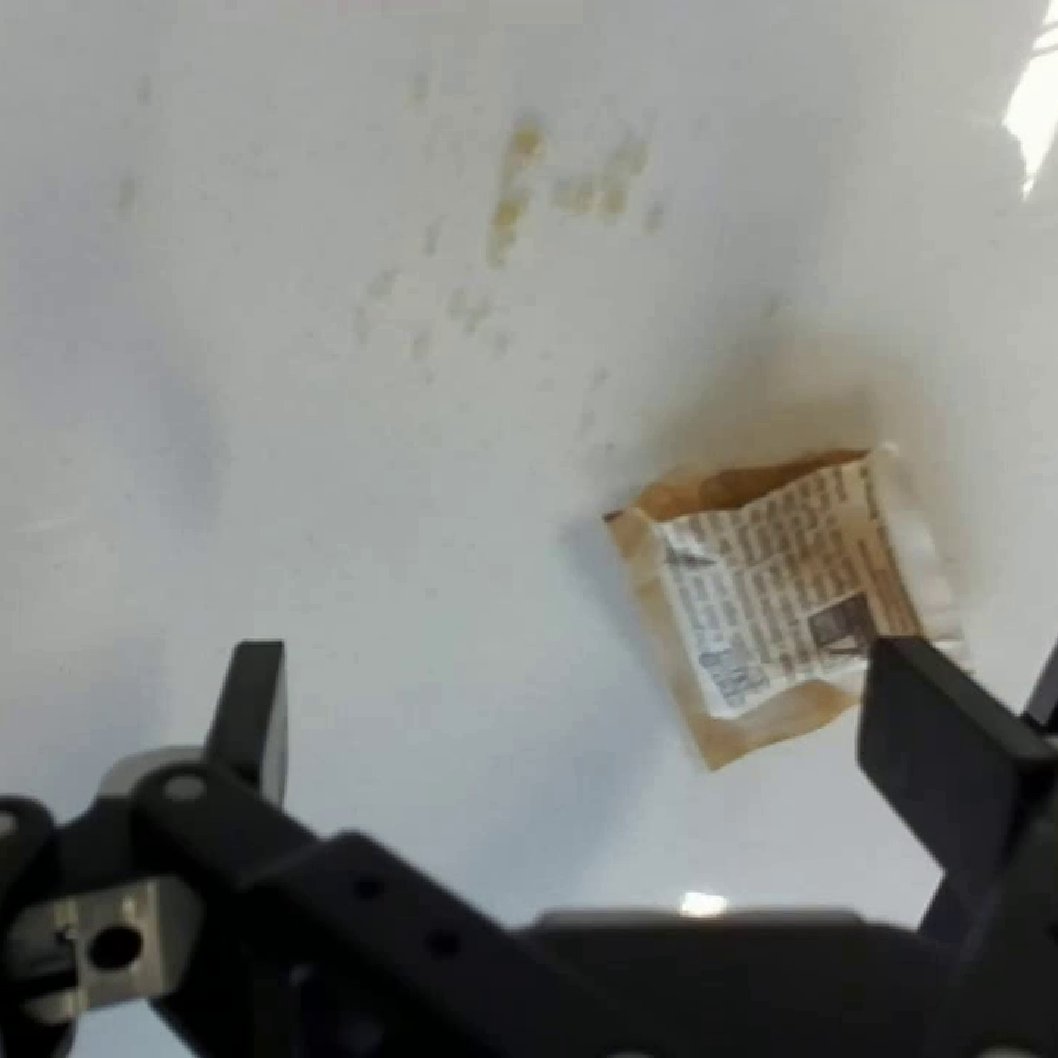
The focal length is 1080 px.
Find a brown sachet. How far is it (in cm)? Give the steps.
Position in the image: (761, 604)
Endpoints: (649, 640), (926, 529)
Size in the image = √((926 − 649)² + (640 − 529)²) = 298 px
Real size ≈ 5.1 cm
Depth = focal length × real size / size in the image = 1080 × 5.1 / 298 = 18.5 cm
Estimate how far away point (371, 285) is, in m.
0.171
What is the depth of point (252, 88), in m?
0.163
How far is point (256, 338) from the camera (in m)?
0.173
